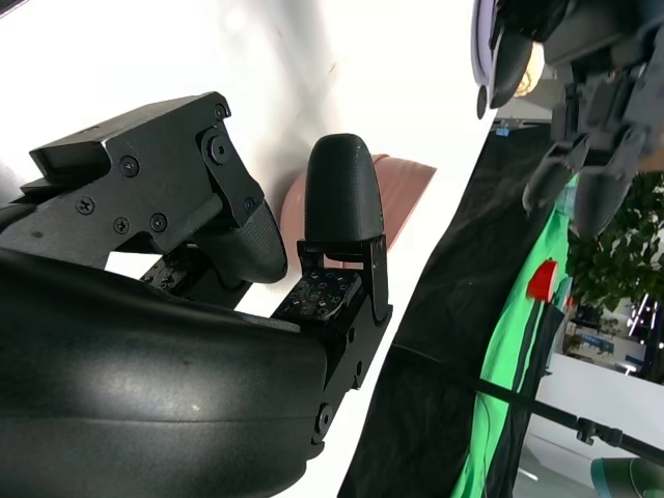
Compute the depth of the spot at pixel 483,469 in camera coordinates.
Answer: approximately 91.7 cm
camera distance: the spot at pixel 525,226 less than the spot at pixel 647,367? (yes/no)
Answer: yes
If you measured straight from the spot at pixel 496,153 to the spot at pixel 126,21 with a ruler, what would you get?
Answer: approximately 94.0 cm
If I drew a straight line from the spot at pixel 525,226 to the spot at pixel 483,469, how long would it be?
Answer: approximately 55.6 cm
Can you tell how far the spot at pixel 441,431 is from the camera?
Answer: approximately 90.8 cm
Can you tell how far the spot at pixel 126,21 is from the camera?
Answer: approximately 20.8 cm
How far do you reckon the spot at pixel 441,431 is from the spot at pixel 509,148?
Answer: approximately 68.2 cm
